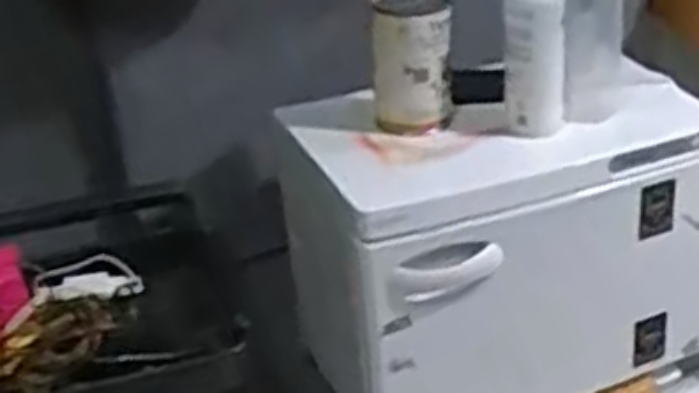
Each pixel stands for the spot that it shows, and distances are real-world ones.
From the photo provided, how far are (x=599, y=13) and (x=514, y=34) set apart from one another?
183 millimetres

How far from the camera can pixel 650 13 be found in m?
1.660

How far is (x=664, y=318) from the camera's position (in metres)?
1.296

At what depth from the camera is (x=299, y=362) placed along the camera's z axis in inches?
58.40

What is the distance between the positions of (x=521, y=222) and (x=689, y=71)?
0.671 meters

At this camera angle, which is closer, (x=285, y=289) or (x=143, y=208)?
(x=143, y=208)

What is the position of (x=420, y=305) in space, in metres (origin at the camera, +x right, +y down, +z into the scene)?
(0.074, 0.113, 1.152)

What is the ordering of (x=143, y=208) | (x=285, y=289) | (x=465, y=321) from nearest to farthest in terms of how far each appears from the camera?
(x=465, y=321) < (x=143, y=208) < (x=285, y=289)

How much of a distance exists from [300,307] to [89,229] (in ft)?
1.096

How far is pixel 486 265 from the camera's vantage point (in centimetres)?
115.9

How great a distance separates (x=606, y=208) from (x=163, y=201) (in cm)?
51.8

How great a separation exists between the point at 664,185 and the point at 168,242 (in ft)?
1.877

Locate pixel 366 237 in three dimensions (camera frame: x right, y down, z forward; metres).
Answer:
(0.017, 0.040, 1.087)

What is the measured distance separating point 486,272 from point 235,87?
46.2 cm

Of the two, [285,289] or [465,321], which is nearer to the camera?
[465,321]

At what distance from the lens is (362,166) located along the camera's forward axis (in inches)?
46.04

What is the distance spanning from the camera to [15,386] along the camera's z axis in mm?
1069

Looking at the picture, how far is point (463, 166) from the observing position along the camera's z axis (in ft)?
3.742

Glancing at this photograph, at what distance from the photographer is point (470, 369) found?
121.2cm

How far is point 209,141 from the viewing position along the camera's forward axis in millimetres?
1489

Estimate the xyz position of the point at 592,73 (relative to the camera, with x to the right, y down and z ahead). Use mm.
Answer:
(297, -152, 1346)

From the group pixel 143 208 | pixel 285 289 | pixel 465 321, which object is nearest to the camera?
pixel 465 321

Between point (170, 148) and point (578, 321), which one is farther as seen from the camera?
point (170, 148)
